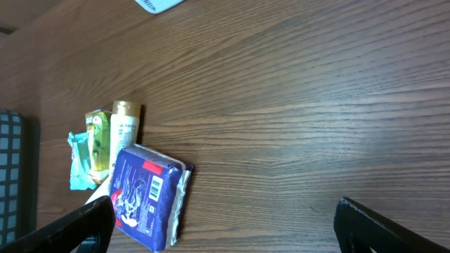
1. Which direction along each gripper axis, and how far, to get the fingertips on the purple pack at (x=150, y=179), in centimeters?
left: 10.5 cm, down: 13.5 cm and forward: 19.2 cm
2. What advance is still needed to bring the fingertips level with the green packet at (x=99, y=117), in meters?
0.312 m
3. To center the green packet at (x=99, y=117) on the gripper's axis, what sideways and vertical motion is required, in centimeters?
left: 22.9 cm and down: 8.7 cm
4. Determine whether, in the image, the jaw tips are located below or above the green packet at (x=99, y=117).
below
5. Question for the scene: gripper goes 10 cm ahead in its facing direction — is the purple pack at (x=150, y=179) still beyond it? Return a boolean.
true
